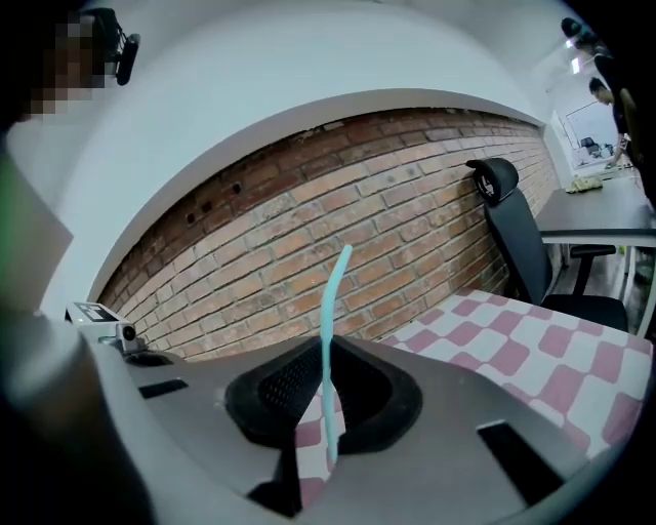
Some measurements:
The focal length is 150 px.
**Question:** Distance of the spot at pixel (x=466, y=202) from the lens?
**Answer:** 45.4 cm

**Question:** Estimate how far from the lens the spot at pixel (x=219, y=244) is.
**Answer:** 42.7 cm

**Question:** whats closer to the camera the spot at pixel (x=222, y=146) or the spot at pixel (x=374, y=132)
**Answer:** The spot at pixel (x=222, y=146)

